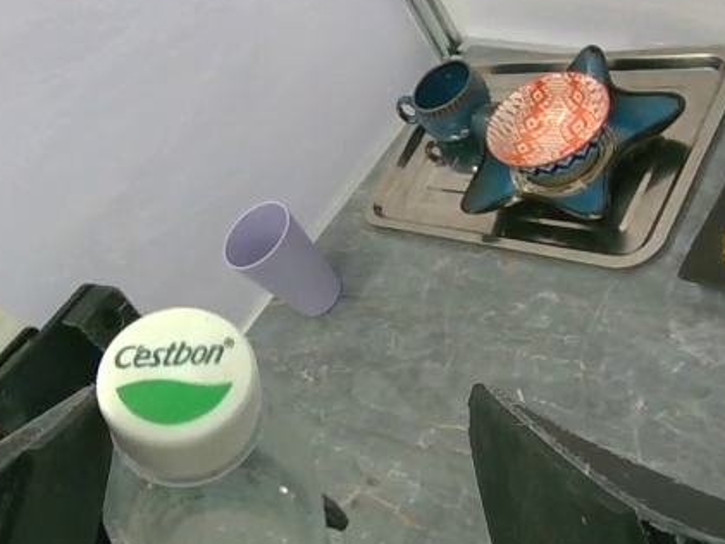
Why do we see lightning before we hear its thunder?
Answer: Light travels much faster through air than sound does.
Estimate the distance that separates the blue star-shaped dish at pixel x=641, y=112 and the dark blue mug at pixel x=443, y=98. Measure in mm. Answer in a sentence.
Answer: That's roughly 236mm.
Estimate the distance that separates the red-patterned bowl at pixel x=546, y=121 and the round green-and-white screw cap at pixel x=179, y=391. Measure in mm. Answer in a sentence.
Answer: I get 656mm.
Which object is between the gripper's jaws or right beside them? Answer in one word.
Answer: Bottle
how far between the steel tray at pixel x=693, y=88 and the point at x=408, y=69
Measure in mm. Tell me briefly.
Answer: About 386mm.
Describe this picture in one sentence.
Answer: A capped clear bottle is close to a black gripper above a grey marbled surface, with a purple cup and a metal tray holding a blue mug, a star-shaped dish and a patterned bowl further back.
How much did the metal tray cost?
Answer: I can't tell the tray's price from a photo.
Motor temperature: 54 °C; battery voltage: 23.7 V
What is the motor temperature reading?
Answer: It reads 54 °C.
Where along the depth axis is the blue star-shaped dish at pixel x=641, y=112, counting from the camera? Measure in mm. Answer in a sentence.
Answer: Its depth is about 659mm.
